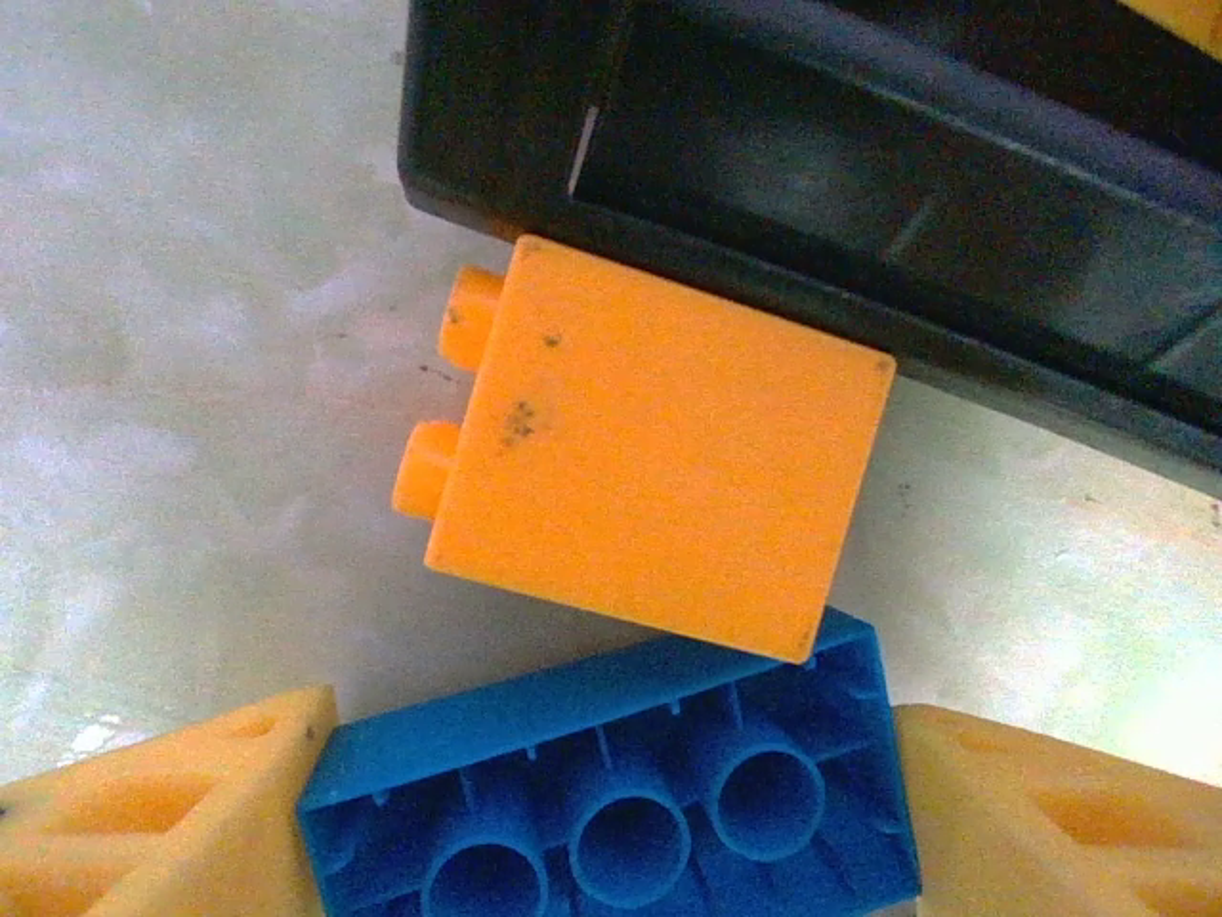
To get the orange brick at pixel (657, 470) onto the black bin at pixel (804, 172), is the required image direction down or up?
up
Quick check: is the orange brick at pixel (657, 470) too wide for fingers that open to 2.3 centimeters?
Yes
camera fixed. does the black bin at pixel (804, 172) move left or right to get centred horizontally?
left
